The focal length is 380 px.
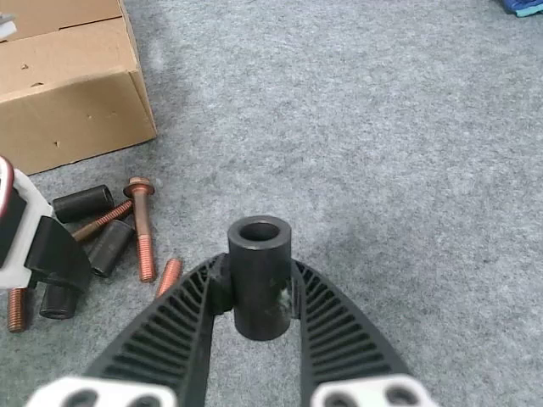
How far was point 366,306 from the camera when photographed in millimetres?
235

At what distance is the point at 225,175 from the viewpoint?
0.945ft

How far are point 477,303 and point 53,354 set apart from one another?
25.4 centimetres

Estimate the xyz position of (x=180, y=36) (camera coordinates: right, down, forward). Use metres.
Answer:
(-0.099, -0.166, 0.382)

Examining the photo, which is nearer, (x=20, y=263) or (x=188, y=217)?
(x=20, y=263)

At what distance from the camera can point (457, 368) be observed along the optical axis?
216 millimetres

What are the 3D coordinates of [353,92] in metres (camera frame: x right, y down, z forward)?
(0.065, -0.097, 0.335)

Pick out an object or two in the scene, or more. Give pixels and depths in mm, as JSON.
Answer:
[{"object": "upright sleeve", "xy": [260, 263], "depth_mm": 113}]

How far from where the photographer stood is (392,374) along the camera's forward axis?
0.080 meters

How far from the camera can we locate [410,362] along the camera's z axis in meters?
0.217

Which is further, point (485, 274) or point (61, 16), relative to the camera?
point (61, 16)

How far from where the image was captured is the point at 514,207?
272 mm

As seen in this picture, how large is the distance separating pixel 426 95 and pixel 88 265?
293 millimetres

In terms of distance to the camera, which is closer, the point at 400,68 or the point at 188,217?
the point at 188,217

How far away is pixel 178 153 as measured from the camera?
0.301 m

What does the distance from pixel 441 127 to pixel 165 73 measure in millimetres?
248

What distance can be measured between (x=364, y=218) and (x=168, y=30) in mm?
279

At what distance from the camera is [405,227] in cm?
26.4
